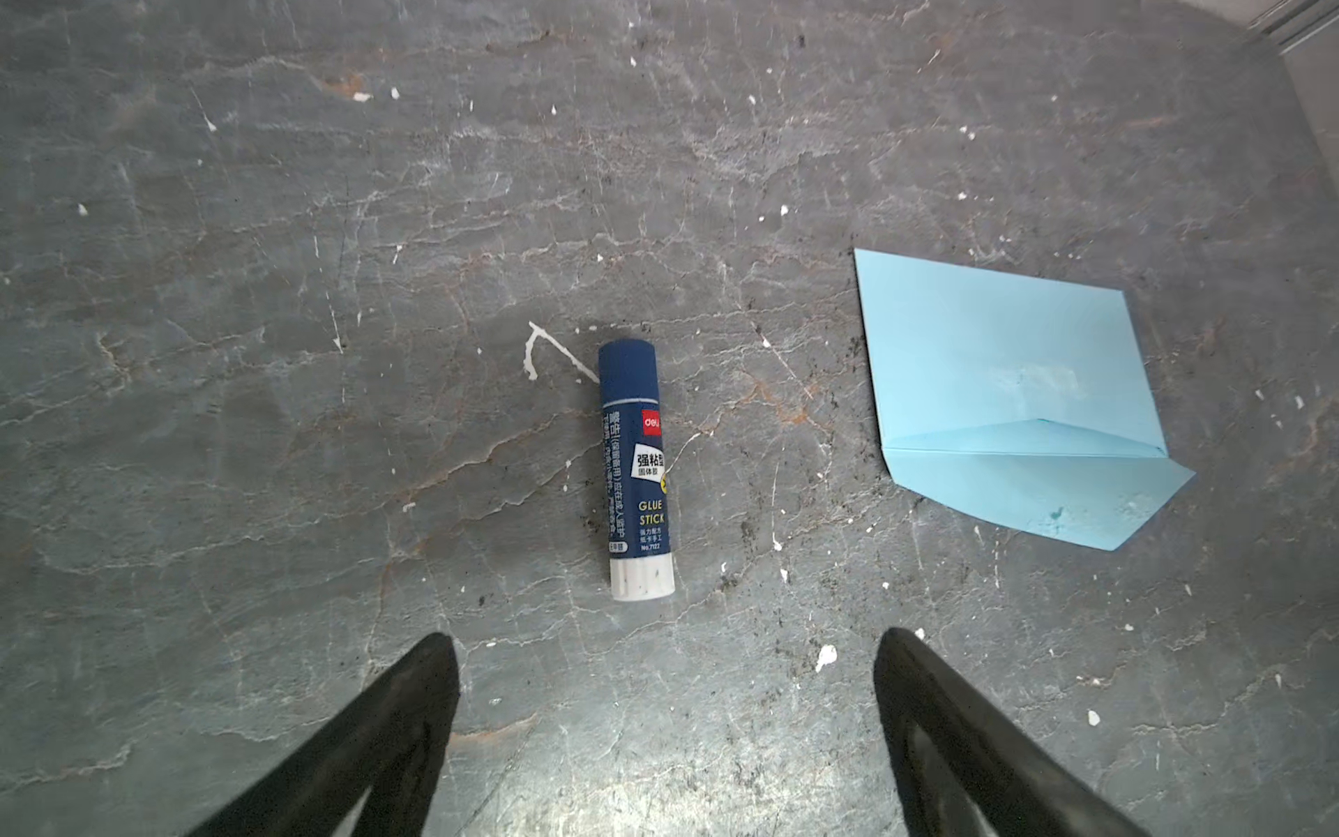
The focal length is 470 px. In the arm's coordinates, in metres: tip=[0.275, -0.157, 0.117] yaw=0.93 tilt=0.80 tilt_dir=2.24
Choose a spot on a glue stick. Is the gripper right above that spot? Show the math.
Glue stick: pixel (638, 472)
Spot straight below the gripper: (597, 606)
Offset right in the image ~ 0.011 m
Offset up in the image ~ 0.048 m
Image right, in the arm's axes = (cos(yaw), sin(yaw)) = (cos(0.93), sin(0.93)) = (0.598, 0.802)
Image up, in the arm's axes = (-sin(yaw), cos(yaw)) = (-0.802, 0.598)
Move = offset right * image right + offset up * image up = 0.011 * (0.598, 0.802) + 0.048 * (-0.802, 0.598) = (-0.032, 0.038) m
Target = tip + move = (0.275, -0.157) + (-0.032, 0.038) = (0.243, -0.119) m
Length of the move = sqrt((-0.032)**2 + 0.038**2) = 0.050 m
Lined up (within 0.02 m)? 0.050 >= 0.02, so no
